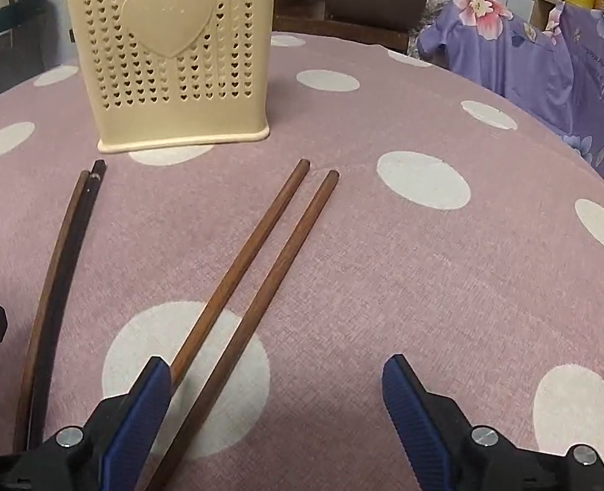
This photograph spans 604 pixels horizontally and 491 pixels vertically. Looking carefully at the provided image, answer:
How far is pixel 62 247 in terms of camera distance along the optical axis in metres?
0.18

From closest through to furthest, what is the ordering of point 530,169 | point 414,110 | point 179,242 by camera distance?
point 179,242, point 530,169, point 414,110

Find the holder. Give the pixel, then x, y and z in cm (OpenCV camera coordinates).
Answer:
(173,51), at (-8.1, -12.7, 21.3)

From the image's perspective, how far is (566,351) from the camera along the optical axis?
15.7cm

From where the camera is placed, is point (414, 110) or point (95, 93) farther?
point (414, 110)

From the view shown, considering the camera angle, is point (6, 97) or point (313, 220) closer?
point (313, 220)

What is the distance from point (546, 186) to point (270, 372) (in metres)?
0.28

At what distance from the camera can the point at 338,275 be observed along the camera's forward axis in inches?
7.23

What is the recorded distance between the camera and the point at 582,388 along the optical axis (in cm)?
14.1

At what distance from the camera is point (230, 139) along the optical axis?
267mm

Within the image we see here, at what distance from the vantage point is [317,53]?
0.47m

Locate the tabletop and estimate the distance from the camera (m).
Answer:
(461, 309), 0.174 m

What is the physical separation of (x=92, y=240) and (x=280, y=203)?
109 mm

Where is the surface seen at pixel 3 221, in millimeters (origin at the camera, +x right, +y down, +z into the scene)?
(-197, -19, 193)

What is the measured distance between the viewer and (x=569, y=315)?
17.5 cm

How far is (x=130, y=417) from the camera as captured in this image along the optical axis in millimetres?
81

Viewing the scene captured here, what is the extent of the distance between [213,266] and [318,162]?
0.12m

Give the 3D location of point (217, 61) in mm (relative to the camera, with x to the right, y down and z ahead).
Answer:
(-54, -123, 226)

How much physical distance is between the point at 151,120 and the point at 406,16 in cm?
63.8
